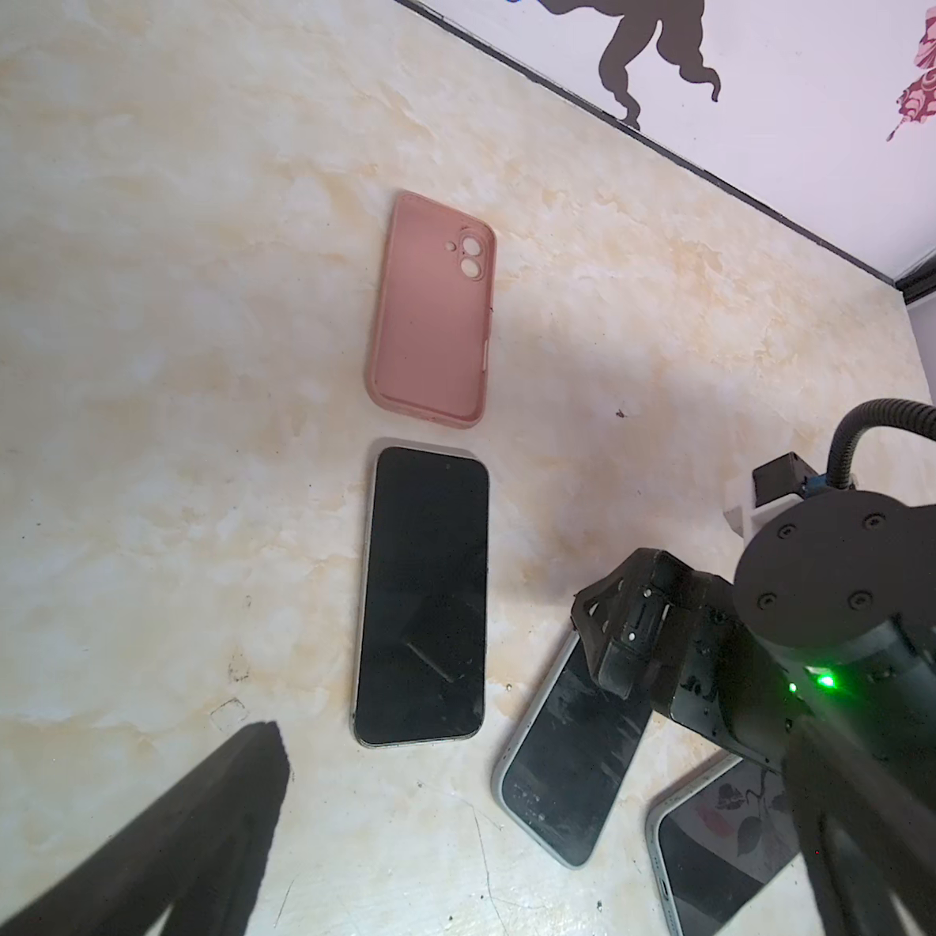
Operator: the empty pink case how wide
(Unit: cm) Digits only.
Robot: 7.8
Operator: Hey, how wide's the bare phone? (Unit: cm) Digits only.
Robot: 7.0
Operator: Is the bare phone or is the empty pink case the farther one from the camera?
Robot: empty pink case
